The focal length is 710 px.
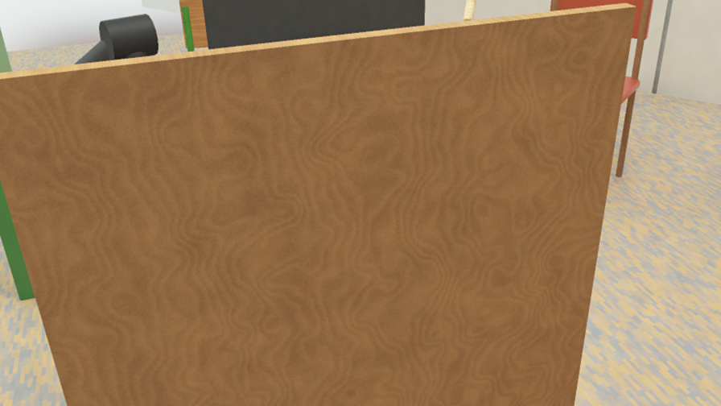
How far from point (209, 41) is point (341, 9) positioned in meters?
0.338

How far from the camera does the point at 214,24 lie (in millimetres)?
1628

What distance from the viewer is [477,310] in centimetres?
97.6

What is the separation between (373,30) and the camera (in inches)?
59.82

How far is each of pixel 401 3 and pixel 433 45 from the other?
0.737 m

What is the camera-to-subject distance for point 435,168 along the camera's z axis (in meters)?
0.851

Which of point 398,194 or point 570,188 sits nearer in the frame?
point 398,194

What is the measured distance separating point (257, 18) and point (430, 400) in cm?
95.2

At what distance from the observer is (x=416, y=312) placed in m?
0.942

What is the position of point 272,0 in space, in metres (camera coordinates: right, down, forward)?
(-0.192, -0.442, 1.558)

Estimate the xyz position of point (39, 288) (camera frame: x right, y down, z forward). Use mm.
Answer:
(-343, 91, 761)

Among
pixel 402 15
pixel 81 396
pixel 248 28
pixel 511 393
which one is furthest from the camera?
pixel 248 28

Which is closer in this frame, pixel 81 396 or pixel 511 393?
pixel 81 396

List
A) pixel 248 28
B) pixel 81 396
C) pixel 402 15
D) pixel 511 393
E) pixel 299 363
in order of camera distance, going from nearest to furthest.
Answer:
1. pixel 81 396
2. pixel 299 363
3. pixel 511 393
4. pixel 402 15
5. pixel 248 28

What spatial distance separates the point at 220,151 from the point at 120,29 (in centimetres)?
72.4

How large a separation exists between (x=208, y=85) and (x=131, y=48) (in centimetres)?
73.0

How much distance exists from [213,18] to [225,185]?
3.132 ft

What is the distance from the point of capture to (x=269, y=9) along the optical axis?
5.149 ft

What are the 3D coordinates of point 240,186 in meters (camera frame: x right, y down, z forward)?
(-0.132, -0.018, 0.781)

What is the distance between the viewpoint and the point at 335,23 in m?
1.539

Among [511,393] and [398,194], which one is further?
[511,393]

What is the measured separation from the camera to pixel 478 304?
97.1 cm

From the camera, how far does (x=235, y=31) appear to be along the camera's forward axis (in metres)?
1.620
